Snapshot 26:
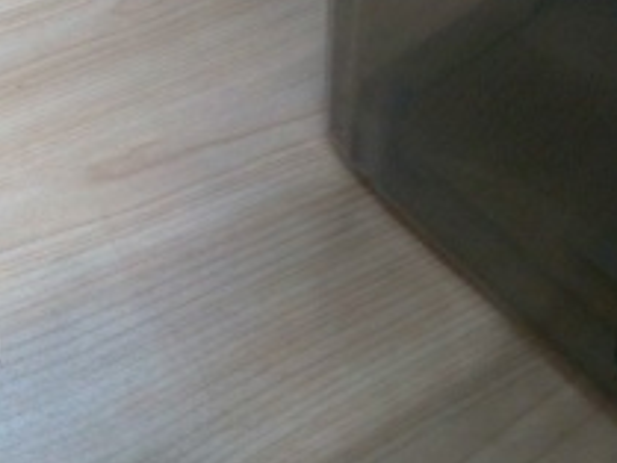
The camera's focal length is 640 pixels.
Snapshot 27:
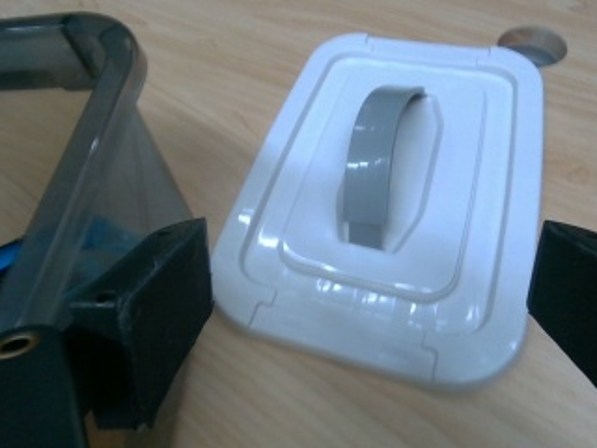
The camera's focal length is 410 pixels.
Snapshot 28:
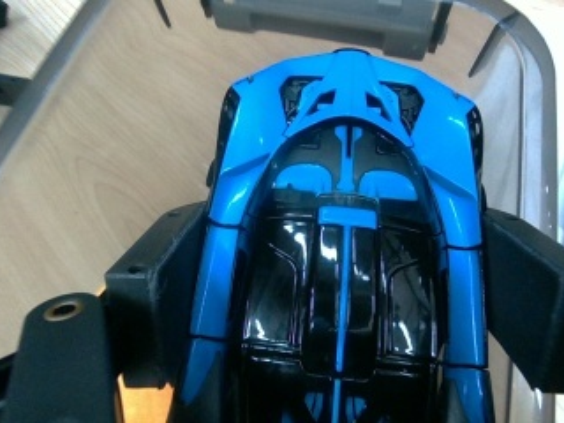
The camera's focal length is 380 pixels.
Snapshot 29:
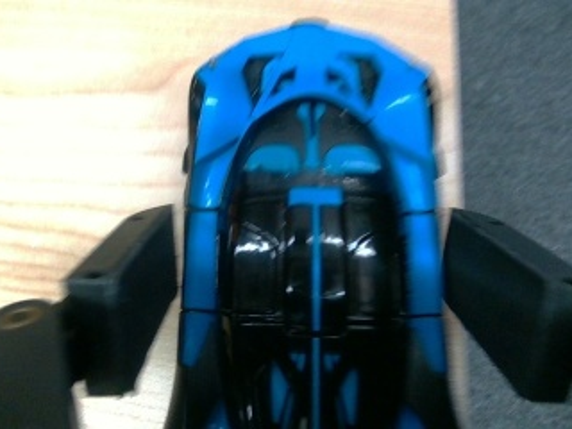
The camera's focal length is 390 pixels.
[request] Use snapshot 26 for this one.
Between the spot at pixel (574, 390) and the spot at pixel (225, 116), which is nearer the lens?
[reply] Closer: the spot at pixel (574, 390)
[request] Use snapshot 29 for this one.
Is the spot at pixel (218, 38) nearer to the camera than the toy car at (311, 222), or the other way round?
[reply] The toy car at (311, 222) is closer.
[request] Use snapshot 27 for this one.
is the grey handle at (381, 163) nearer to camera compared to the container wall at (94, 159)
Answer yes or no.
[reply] No.
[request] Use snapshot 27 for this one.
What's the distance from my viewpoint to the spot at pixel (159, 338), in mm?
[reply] About 76 mm.
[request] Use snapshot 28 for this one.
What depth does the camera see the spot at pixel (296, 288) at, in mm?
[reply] It's roughly 81 mm from the lens.
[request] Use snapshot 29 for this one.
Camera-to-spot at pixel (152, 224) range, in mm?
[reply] That's 82 mm.
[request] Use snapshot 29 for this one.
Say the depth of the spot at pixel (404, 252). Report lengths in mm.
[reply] Close to 83 mm.
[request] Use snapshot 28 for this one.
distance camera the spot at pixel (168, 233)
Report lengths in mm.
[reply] Estimated at 79 mm.
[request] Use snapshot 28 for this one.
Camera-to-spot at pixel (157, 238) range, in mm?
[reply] Approximately 77 mm.
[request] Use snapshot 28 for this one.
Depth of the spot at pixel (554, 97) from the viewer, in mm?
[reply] I'd say 111 mm.
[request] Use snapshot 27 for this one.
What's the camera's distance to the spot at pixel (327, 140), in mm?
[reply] The depth is 275 mm.
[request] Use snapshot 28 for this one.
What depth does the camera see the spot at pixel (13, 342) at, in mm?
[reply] Close to 231 mm.
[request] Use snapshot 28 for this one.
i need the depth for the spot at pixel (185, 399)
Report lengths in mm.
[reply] Around 72 mm.
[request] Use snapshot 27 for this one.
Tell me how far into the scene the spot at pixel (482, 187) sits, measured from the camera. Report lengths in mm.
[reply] Approximately 232 mm.
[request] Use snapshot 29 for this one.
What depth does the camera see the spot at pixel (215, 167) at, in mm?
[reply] Roughly 86 mm from the viewpoint.
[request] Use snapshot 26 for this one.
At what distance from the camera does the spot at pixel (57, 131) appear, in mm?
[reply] Roughly 167 mm from the viewpoint.
